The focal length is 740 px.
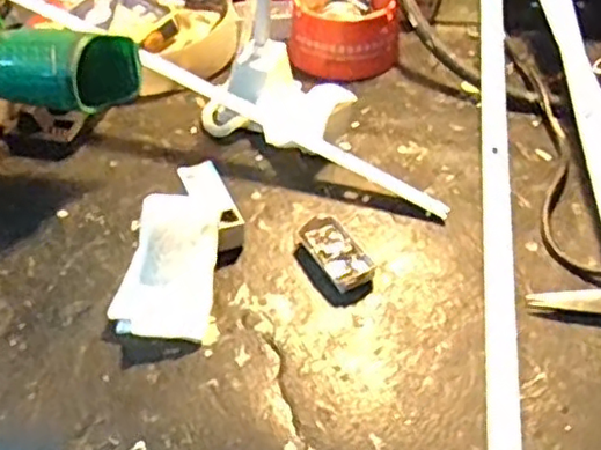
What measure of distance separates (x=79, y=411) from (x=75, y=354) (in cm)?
3.3

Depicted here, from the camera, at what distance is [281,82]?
1.631 ft

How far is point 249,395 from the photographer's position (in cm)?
35.6

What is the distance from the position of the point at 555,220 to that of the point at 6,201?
333mm

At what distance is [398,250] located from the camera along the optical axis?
0.425 meters

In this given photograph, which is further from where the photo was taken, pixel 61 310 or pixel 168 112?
pixel 168 112

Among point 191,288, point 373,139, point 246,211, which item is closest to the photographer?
point 191,288

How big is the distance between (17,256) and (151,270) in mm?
94

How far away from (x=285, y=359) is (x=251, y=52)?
0.738ft

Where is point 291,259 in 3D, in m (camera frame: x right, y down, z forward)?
(-0.005, 0.019, 0.416)

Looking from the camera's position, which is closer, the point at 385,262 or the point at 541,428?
the point at 541,428

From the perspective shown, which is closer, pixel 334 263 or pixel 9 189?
pixel 334 263

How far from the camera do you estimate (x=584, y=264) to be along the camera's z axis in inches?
16.41

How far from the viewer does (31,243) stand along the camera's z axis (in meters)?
0.432

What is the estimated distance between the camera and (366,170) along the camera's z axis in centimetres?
45.4

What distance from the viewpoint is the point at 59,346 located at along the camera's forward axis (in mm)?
381

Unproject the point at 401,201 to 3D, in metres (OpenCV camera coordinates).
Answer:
(0.061, -0.014, 0.450)

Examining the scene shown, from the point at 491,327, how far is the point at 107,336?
0.640ft

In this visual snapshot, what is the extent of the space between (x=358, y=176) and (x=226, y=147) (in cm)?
9.7

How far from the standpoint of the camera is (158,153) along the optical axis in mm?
493

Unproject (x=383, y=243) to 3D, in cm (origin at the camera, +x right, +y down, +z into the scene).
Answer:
(4.8, 1.1, 42.9)

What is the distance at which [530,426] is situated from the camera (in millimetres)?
347

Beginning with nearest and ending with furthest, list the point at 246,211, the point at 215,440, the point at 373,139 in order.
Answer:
the point at 215,440
the point at 246,211
the point at 373,139
